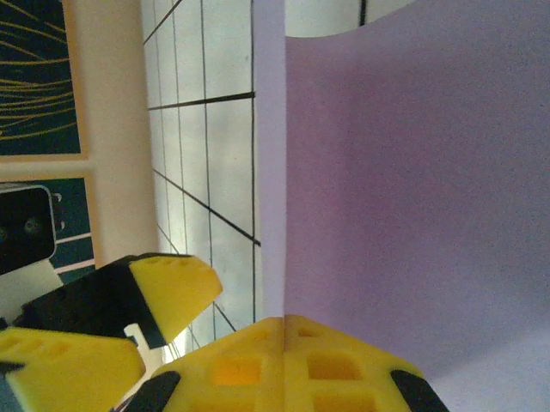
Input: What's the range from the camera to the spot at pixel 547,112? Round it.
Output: Around 8 centimeters.
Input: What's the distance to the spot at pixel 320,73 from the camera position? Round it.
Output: Around 16 centimeters.
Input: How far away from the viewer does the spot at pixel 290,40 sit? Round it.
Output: Around 17 centimeters.
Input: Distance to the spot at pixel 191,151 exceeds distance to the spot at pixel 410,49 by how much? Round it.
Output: Around 25 centimeters.
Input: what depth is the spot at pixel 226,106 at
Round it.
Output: Around 26 centimeters.
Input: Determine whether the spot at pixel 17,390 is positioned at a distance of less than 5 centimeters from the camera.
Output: No.
